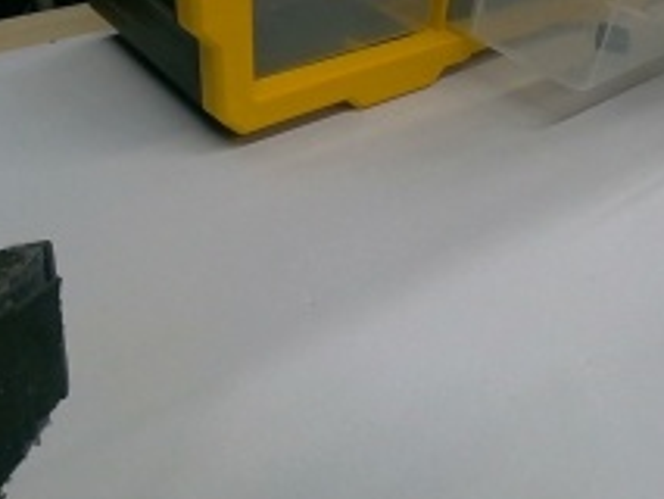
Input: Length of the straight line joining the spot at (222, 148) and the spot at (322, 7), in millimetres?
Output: Approximately 80 millimetres.
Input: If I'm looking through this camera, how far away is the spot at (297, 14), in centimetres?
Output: Approximately 30.2 centimetres.
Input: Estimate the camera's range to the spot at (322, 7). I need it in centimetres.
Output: Approximately 30.8 centimetres.
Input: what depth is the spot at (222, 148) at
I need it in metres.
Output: Approximately 0.309 metres.
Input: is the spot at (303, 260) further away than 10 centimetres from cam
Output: Yes.
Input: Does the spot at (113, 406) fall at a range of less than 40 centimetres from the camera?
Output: Yes.
